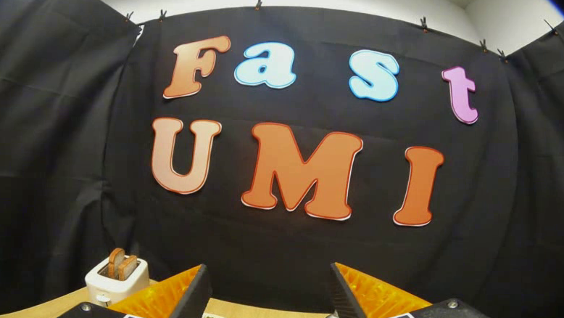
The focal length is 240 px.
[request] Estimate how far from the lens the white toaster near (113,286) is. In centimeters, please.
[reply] The camera is separated from the white toaster near (113,286) by 35.3 centimeters.
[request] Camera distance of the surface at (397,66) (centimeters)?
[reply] The surface at (397,66) appears at a camera distance of 70.4 centimeters.
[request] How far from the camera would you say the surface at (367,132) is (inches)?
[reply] The distance between the lens and the surface at (367,132) is 27.6 inches.
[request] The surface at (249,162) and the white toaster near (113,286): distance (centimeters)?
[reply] From the surface at (249,162) to the white toaster near (113,286) it is 57.2 centimeters.
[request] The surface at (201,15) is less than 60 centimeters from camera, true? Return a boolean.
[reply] false
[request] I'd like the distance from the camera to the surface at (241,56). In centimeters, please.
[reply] Looking through the camera, the surface at (241,56) is about 79.4 centimeters away.
